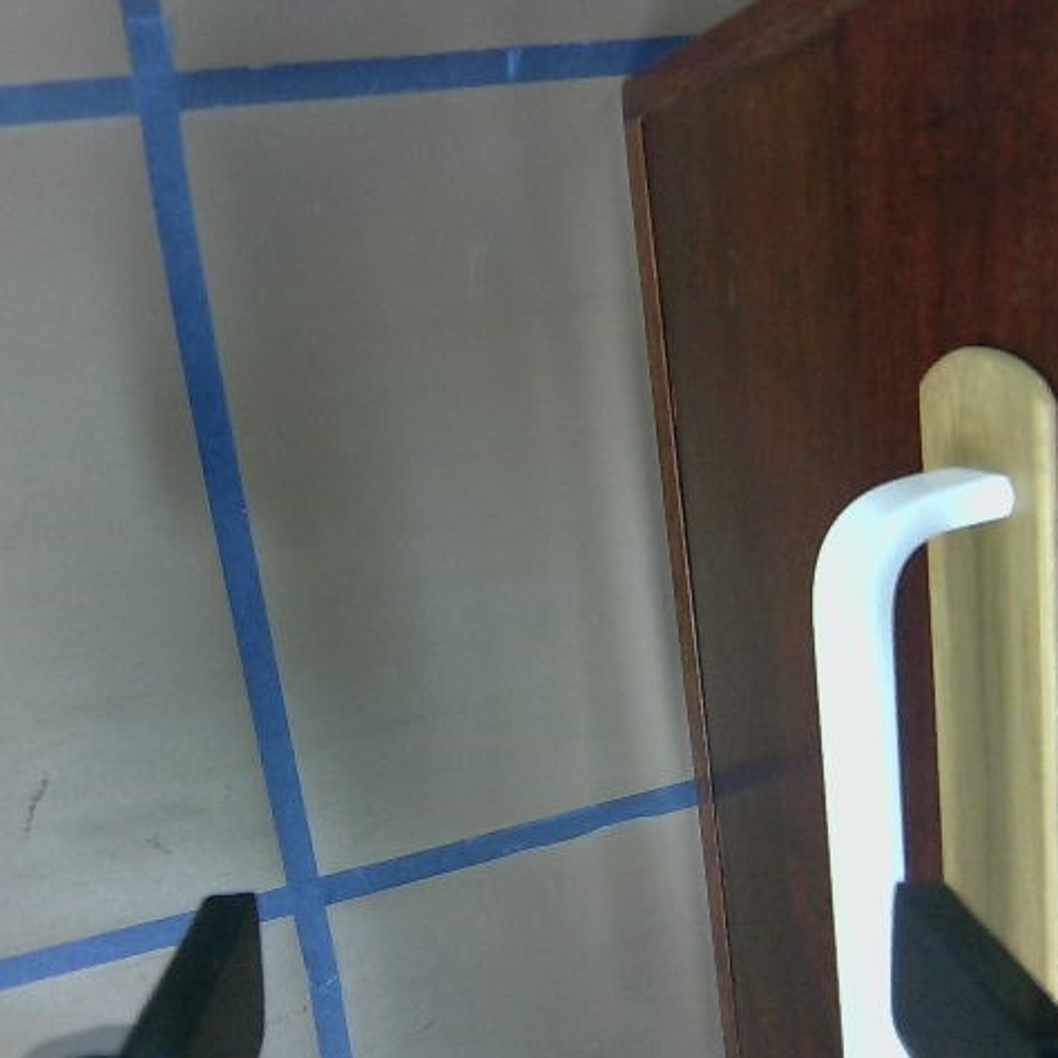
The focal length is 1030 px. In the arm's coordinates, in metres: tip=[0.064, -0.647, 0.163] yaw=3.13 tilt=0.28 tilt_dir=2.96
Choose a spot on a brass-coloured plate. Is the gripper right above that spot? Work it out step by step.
Brass-coloured plate: at (985, 407)
Going straight down, the gripper lands at: (384, 646)
Gap right in the picture ~ 0.076 m
Gap up in the picture ~ 0.075 m
Picture right, in the arm's axes = (cos(yaw), sin(yaw)) = (cos(3.13), sin(3.13)) = (-1.000, 0.012)
Picture up, in the arm's axes = (-sin(yaw), cos(yaw)) = (-0.012, -1.000)
Move = gap right * picture right + gap up * picture up = 0.076 * (-1.000, 0.012) + 0.075 * (-0.012, -1.000) = (-0.077, -0.074) m
Target = tip + move = (0.064, -0.647) + (-0.077, -0.074) = (-0.013, -0.721) m
Distance to move = sqrt((-0.077)**2 + (-0.074)**2) = 0.107 m
Lined up (within 0.02 m)? 0.107 >= 0.02, so no
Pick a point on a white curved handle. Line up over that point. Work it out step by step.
White curved handle: at (900, 514)
Going straight down, the gripper lands at: (384, 646)
Gap right in the picture ~ 0.057 m
Gap up in the picture ~ 0.058 m
Picture right, in the arm's axes = (cos(yaw), sin(yaw)) = (cos(3.13), sin(3.13)) = (-1.000, 0.012)
Picture up, in the arm's axes = (-sin(yaw), cos(yaw)) = (-0.012, -1.000)
Move = gap right * picture right + gap up * picture up = 0.057 * (-1.000, 0.012) + 0.058 * (-0.012, -1.000) = (-0.058, -0.057) m
Target = tip + move = (0.064, -0.647) + (-0.058, -0.057) = (0.006, -0.704) m
Distance to move = sqrt((-0.058)**2 + (-0.057)**2) = 0.081 m
Already lined up (within 0.02 m)? 0.081 >= 0.02, so no
